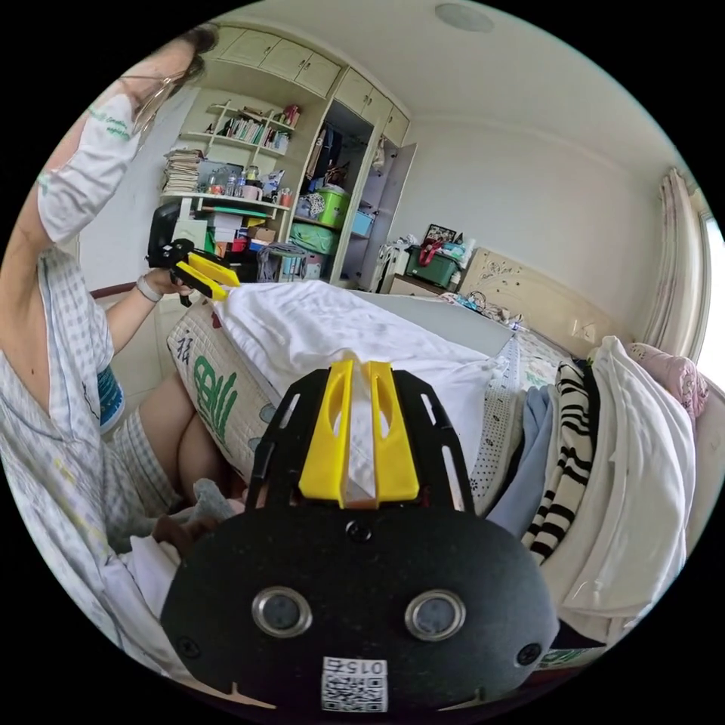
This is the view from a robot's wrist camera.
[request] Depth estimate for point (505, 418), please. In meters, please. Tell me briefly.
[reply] The camera is 0.296 m from point (505, 418).
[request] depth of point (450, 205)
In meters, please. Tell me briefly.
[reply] Roughly 2.076 m from the viewpoint.
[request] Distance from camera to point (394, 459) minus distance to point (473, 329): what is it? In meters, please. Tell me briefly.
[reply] About -0.748 m.
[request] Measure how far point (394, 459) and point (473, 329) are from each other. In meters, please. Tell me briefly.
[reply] ~0.894 m
